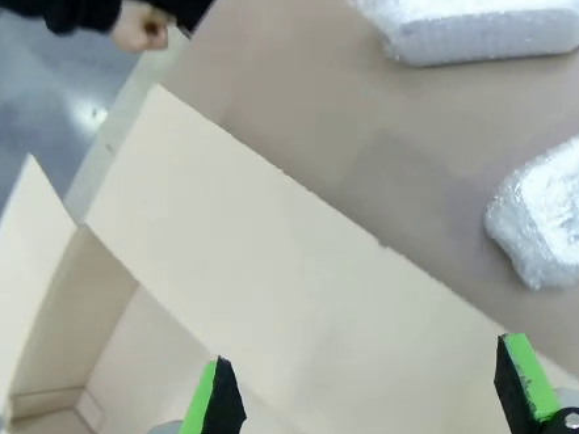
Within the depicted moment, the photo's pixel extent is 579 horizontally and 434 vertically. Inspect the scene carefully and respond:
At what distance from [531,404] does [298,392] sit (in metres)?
0.187

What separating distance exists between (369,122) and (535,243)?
0.166 meters

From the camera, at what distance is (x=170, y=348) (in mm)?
430

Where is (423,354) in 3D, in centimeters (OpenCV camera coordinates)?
(6.9, 7.2, 23.4)

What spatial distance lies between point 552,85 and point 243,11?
0.293m

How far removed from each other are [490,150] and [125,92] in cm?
167.7

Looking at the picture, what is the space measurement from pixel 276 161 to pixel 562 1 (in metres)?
0.260

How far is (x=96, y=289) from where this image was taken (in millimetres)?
409

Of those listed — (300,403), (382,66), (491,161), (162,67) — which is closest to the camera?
(300,403)

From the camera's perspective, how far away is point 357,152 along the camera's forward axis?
377 mm

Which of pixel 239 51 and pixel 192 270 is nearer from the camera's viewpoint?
pixel 192 270

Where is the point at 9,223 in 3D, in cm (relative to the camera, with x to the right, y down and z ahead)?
(-27.4, 0.5, 41.0)

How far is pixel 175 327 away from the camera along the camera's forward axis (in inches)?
16.88

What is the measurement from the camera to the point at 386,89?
0.372 m

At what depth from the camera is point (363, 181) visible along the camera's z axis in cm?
37.3

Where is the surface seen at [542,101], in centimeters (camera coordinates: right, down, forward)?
(19.1, -8.9, 31.9)

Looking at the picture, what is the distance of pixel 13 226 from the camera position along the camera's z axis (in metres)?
0.404

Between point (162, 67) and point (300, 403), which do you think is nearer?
point (300, 403)

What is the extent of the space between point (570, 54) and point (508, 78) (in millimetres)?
56

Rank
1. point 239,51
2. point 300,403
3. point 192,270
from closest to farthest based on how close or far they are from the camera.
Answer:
point 300,403, point 192,270, point 239,51

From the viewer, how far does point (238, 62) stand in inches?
17.07

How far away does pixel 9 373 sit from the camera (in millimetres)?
385

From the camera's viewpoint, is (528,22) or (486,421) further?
(528,22)
